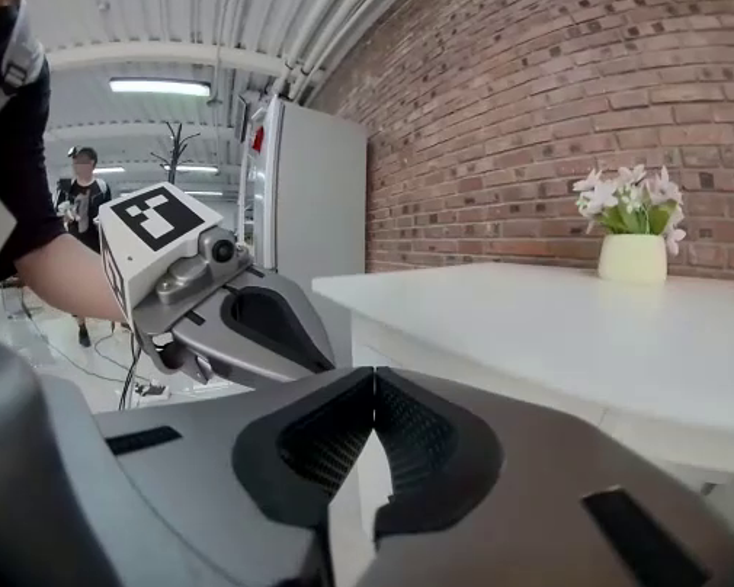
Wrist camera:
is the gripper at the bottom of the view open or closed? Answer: closed at the tips
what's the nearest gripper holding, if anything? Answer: nothing that i can see
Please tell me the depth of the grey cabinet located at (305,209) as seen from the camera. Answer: 100.9 cm
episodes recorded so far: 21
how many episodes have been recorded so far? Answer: 21 episodes have been recorded so far.
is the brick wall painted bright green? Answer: no, the bricks are a reddish brown.
